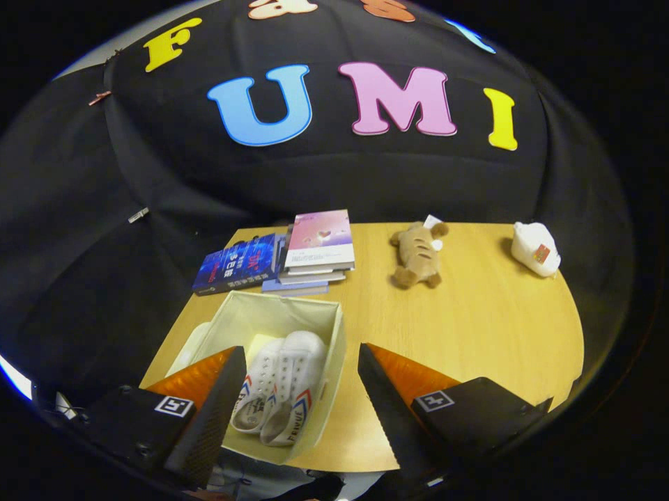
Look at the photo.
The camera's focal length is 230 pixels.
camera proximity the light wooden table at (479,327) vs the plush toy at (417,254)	the light wooden table
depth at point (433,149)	64 centimeters
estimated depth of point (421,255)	53 centimeters
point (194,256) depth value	96 centimeters
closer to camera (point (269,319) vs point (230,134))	point (269,319)
